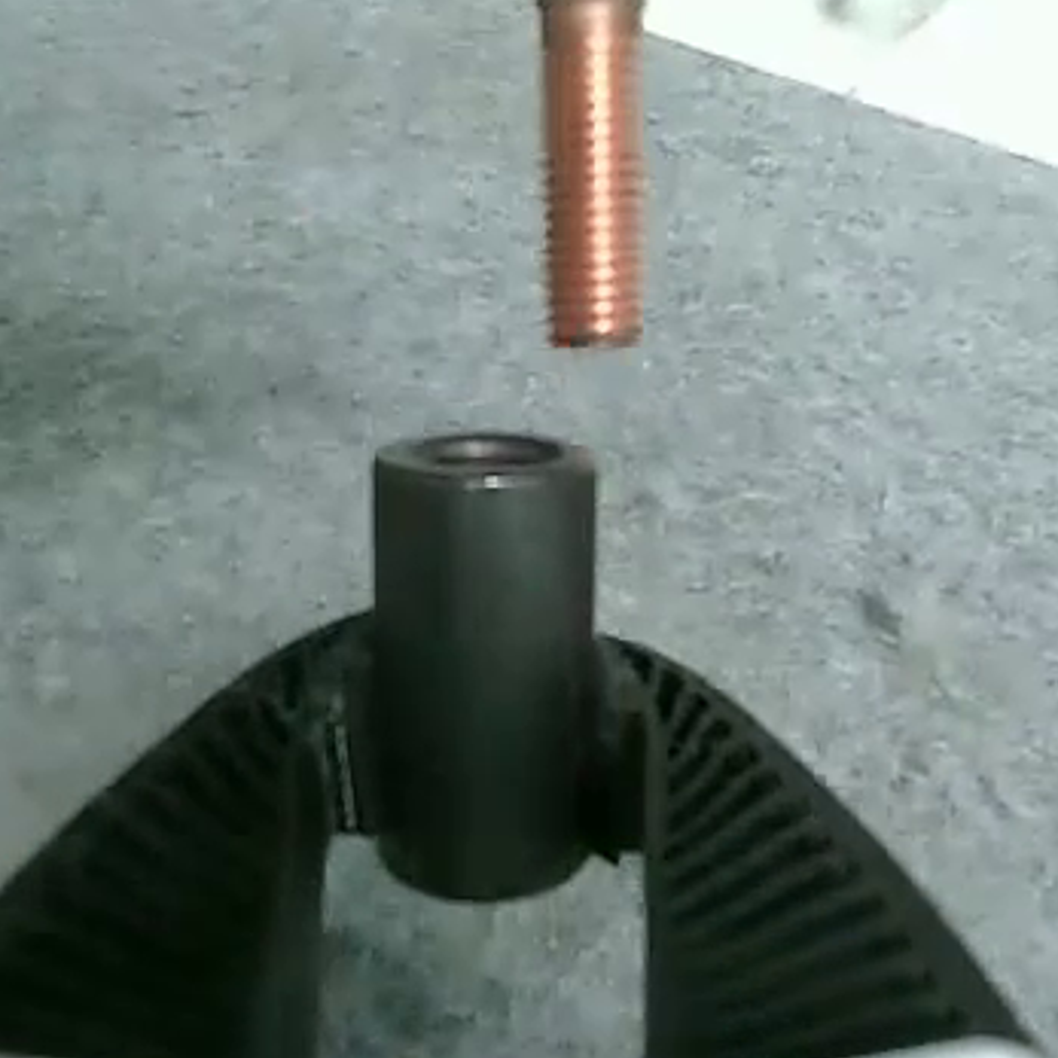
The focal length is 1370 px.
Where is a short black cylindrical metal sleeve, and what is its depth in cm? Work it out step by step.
Position in the image: (483, 568)
Endpoints: (474, 901), (492, 435)
Apparent size = sqrt((492 - 474)**2 + (901 - 435)**2) = 466 px
True size ~ 3.9 cm
Distance from the camera = focal length * true size / apparent size = 1370 * 3.9 / 466 = 11.5 cm
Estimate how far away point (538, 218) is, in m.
0.394
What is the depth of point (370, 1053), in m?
0.197
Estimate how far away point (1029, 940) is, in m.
0.223
